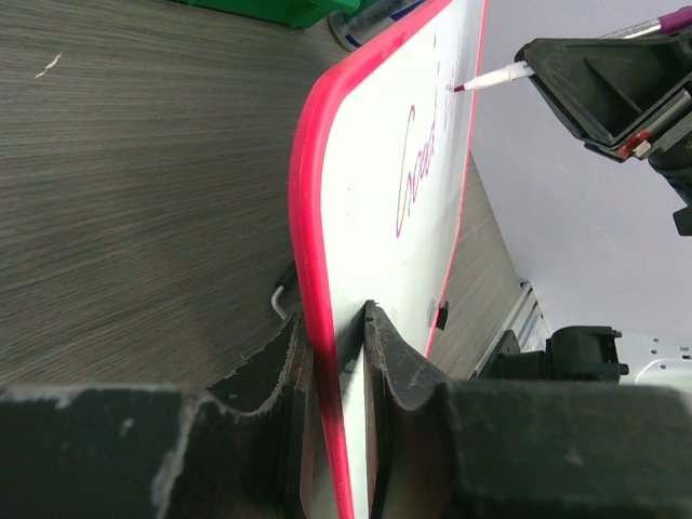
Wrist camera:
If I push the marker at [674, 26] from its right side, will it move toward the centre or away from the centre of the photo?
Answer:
Toward the centre
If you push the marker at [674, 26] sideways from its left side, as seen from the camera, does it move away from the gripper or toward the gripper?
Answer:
Away from the gripper
